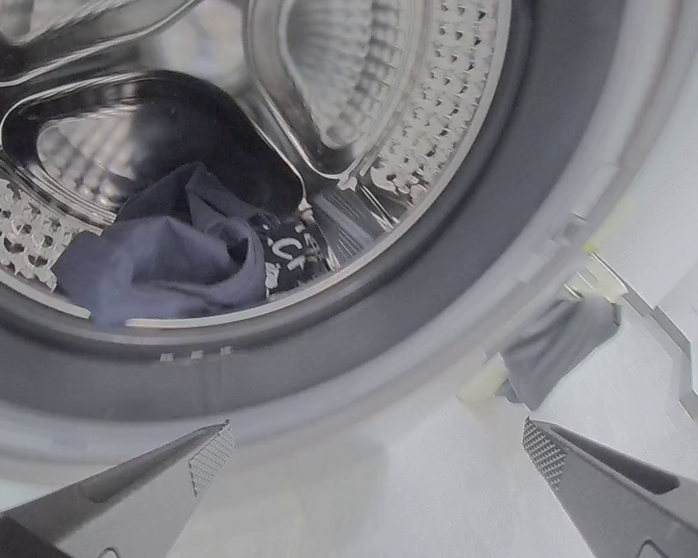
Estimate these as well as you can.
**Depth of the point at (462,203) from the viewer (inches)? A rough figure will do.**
7 inches.

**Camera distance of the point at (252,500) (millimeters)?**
368 millimeters.

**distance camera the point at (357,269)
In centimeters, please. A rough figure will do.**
22 centimeters.

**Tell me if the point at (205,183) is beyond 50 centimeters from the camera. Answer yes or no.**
No.

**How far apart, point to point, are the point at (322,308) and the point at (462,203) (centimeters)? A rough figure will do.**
12 centimeters.

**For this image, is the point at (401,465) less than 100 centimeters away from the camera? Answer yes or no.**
Yes.

